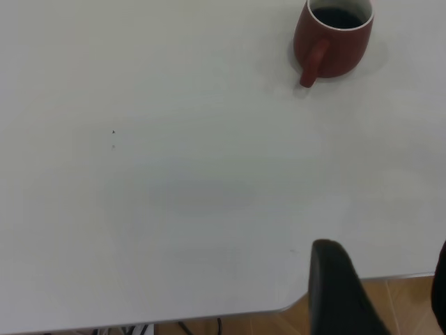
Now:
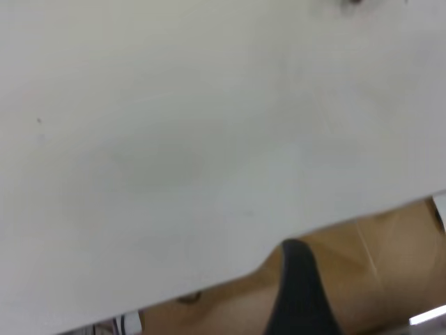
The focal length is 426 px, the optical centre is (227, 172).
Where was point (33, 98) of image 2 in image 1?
[111, 108]
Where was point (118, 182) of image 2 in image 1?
[171, 195]
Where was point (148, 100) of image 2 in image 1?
[212, 126]
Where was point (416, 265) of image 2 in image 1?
out of view
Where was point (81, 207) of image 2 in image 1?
[133, 212]
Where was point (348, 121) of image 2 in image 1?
[401, 178]
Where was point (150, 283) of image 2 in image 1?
[182, 295]
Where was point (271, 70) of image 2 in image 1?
[332, 118]
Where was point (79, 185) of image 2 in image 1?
[135, 191]
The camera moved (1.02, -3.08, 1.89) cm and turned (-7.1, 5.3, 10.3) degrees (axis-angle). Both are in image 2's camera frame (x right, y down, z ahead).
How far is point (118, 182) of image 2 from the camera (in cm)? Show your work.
Match in image 1: (171, 195)
Lens distortion: small
Without the rotation = (171, 195) rotated by (7.1, -5.3, -10.3) degrees = (131, 156)
Parallax in y = 156 - 182 = -26 px
Pixels from centre = 156 - 172 = -16 px
Depth = (focal length × move down - pixels from centre × move ahead) / parallax = (426 × (-3.08) - (-16) × 1.89) / (-26) = (-1312.08 - (-30.24)) / (-26) = -1281.84 / (-26) = 49.3 cm
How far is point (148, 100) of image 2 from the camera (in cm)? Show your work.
Match in image 1: (212, 126)
Lens distortion: small
Without the rotation = (212, 126) rotated by (7.1, -5.3, -10.3) degrees = (159, 78)
Parallax in y = 78 - 100 = -22 px
Pixels from centre = 78 - 172 = -94 px
Depth = (focal length × move down - pixels from centre × move ahead) / parallax = (426 × (-3.08) - (-94) × 1.89) / (-22) = (-1312.08 - (-177.66)) / (-22) = -1134.42 / (-22) = 51.6 cm
